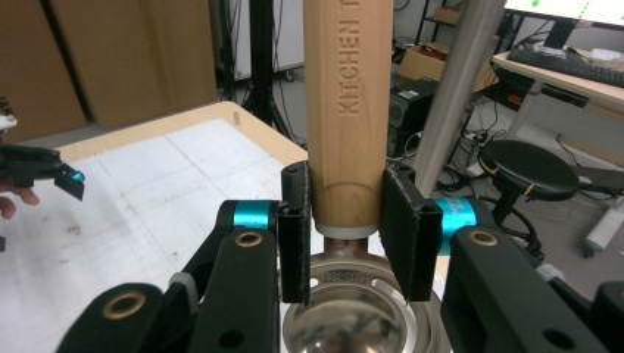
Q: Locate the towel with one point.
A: I can't spot any towel.
Q: Is it more than 0.2 m from the camera to point (368, 133)? (Y/N)
A: N
Q: I'd like to know which is nearer the camera: the wooden-handled utensil or point (83, 99).
A: The wooden-handled utensil sits closer.
